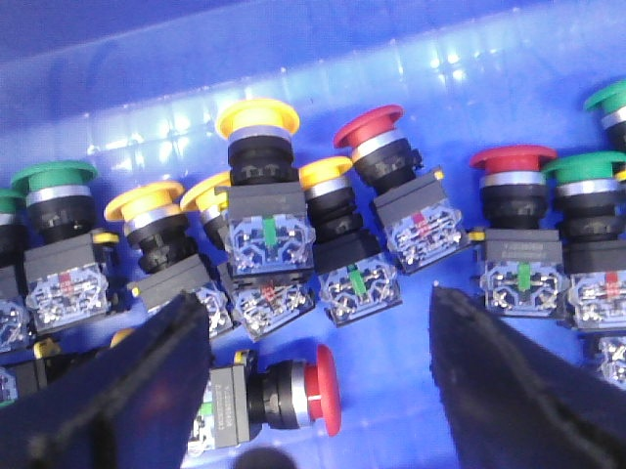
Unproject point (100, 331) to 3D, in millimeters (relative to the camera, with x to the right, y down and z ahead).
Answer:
(-104, 57, 237)

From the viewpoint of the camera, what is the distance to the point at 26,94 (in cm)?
26.6

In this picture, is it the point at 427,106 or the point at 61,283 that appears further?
the point at 427,106

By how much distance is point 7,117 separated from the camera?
10.39 inches

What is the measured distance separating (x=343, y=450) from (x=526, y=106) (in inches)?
7.66

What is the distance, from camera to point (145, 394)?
0.260ft

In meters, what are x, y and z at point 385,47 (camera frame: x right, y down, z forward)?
(0.039, -0.091, 0.263)

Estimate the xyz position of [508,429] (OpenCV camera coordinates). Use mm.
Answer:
(30, 34, 76)

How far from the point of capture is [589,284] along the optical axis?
209 mm

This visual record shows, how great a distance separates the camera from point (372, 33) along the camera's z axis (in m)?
0.264

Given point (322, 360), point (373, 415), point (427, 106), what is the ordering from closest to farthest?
point (322, 360), point (373, 415), point (427, 106)

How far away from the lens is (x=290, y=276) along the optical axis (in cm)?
19.5

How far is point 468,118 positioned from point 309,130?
8.3 centimetres

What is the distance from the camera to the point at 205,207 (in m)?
0.225

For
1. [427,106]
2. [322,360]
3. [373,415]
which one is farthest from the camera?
[427,106]

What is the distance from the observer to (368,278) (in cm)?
21.7

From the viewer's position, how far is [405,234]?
0.717 feet

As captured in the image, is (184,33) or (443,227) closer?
(443,227)

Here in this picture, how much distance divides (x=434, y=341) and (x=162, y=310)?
62mm

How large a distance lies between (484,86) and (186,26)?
0.165 m

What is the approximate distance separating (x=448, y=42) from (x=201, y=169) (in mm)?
149
